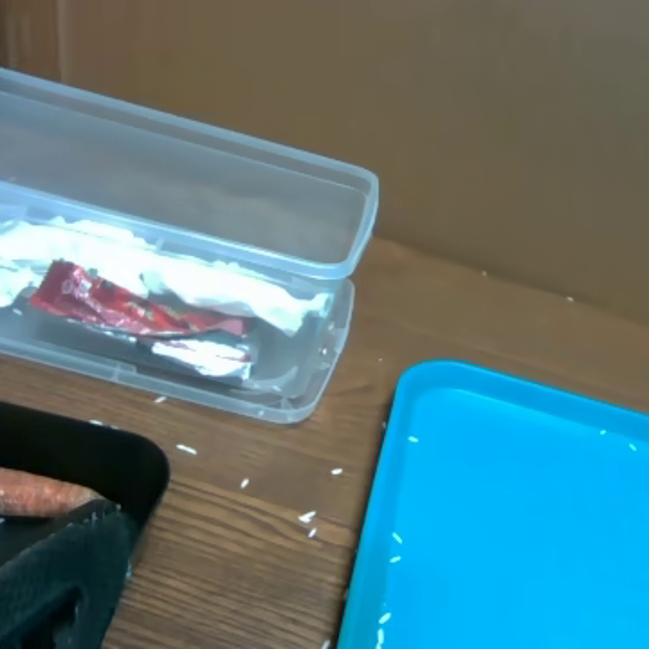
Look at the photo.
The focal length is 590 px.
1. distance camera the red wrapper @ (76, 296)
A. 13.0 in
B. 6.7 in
A
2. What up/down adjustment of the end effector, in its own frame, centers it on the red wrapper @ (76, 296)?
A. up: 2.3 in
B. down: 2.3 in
B
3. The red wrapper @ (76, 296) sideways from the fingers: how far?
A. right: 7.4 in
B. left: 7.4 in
B
